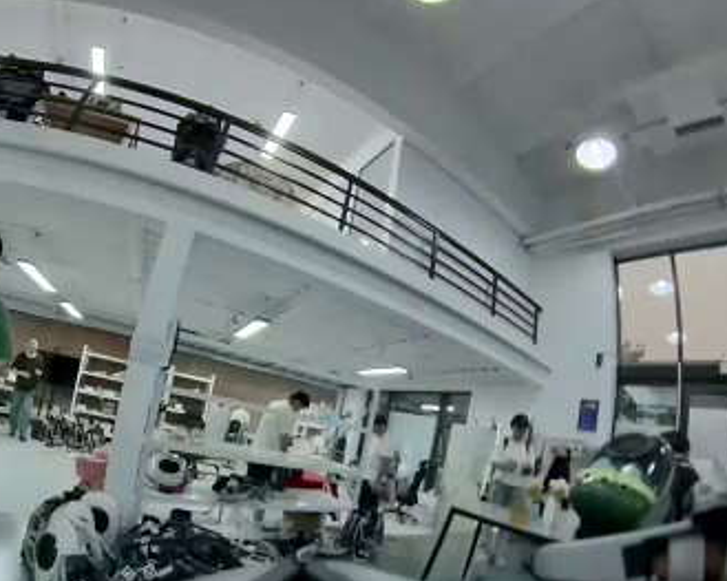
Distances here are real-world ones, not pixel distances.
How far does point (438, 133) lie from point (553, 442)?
170.42 inches

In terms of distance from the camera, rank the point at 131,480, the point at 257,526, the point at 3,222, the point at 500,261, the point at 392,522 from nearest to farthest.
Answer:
the point at 131,480 → the point at 257,526 → the point at 3,222 → the point at 392,522 → the point at 500,261

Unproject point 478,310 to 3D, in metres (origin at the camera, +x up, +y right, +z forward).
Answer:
(-0.194, 1.338, 3.972)

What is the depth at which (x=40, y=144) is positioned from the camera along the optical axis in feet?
5.81

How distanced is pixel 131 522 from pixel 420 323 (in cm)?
318.1

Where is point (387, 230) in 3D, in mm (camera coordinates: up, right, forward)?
(637, 261, 3731)

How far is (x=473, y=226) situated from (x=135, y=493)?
510.8 cm

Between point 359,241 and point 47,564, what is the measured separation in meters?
3.12

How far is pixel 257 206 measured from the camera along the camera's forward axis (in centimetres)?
261.0

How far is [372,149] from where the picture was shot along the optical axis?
4.91 meters

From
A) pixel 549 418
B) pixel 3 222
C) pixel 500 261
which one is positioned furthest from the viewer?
pixel 500 261

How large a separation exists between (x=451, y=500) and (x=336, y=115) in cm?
581.3

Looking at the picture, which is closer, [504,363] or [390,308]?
[390,308]

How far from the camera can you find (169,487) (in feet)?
6.09

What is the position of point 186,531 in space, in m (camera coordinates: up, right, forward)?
(-1.527, -1.124, 1.564)

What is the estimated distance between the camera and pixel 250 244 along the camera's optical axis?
101.69 inches

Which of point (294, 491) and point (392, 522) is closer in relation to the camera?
point (294, 491)

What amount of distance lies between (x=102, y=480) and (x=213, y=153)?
10.109 feet

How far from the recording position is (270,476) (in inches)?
106.62

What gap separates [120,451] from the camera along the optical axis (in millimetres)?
1622

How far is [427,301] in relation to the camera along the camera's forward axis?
3581 millimetres

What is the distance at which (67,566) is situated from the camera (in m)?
0.64

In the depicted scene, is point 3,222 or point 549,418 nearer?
point 3,222
